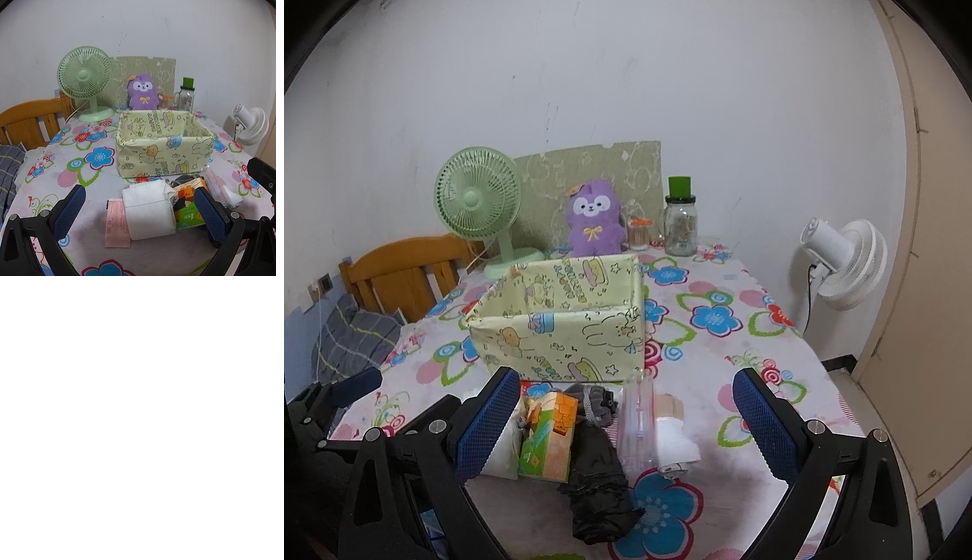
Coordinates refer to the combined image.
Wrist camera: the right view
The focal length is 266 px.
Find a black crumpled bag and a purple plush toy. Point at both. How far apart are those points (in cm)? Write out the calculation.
Black crumpled bag: pixel (598, 478), depth ≈ 16.5 cm
Purple plush toy: pixel (593, 224), depth ≈ 60.4 cm
Gap in the image plane ≈ 30.8 cm
Depth gap = 60.4 - 16.5 = 43.9 cm
Straight-line distance = √(gap in the image plane² + depth gap²) = √(30.8² + 43.9²) = 53.6 cm
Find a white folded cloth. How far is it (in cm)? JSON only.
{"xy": [676, 435], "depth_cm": 21.0}
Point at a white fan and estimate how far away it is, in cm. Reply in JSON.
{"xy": [843, 263], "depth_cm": 55.1}
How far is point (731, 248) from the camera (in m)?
0.752
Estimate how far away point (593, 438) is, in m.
0.206
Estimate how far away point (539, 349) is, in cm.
26.6
